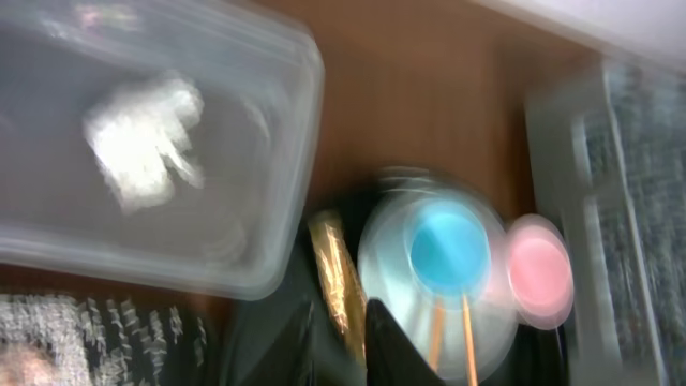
Give the depth of pixel (34, 223) relative to the camera.
Answer:
26.0 cm
Quick one: pixel (575, 134) nearer the lens than pixel (188, 57)? True or false?
Answer:
false
Pixel (599, 315) or pixel (199, 271), which one's closer?
Answer:
pixel (199, 271)
How far into the scene is pixel (244, 105), counting from the camera?
Answer:
33.9 cm
